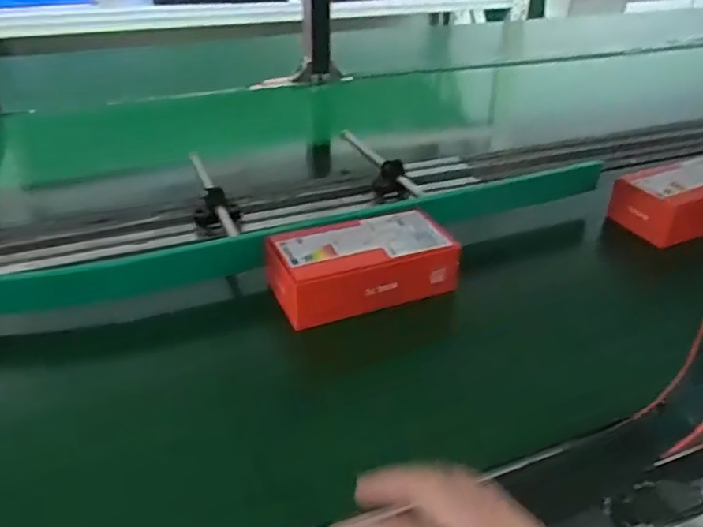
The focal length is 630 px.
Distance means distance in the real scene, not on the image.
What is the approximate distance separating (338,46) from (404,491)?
7.698 ft

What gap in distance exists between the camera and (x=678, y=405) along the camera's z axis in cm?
47.4

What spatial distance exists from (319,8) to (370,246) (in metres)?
0.658

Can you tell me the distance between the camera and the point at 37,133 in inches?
79.90

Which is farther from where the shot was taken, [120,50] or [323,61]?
[120,50]

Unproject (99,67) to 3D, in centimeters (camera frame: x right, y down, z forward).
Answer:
(-82.8, -64.5, 208.4)

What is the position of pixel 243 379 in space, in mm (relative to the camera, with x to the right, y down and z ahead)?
(-111, 120, 648)

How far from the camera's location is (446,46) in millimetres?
2541

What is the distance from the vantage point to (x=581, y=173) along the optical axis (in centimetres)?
83.1

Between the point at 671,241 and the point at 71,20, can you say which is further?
the point at 71,20

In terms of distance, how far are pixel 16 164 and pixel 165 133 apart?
530 mm

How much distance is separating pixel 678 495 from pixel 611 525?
0.061m

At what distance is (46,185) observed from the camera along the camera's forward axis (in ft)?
7.087

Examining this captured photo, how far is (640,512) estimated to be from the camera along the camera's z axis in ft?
1.460

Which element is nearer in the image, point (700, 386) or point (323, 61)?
point (700, 386)

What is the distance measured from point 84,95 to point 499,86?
1519 millimetres

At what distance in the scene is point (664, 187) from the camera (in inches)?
30.03

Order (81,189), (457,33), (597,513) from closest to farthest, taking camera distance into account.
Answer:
(597,513), (81,189), (457,33)

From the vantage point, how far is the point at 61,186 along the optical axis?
216.6 cm

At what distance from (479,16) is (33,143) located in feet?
5.649

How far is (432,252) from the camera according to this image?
0.632 metres

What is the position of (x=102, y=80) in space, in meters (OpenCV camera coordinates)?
(-0.826, -0.605, 2.098)

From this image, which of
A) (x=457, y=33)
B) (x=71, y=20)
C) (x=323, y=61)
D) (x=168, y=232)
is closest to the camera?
(x=168, y=232)
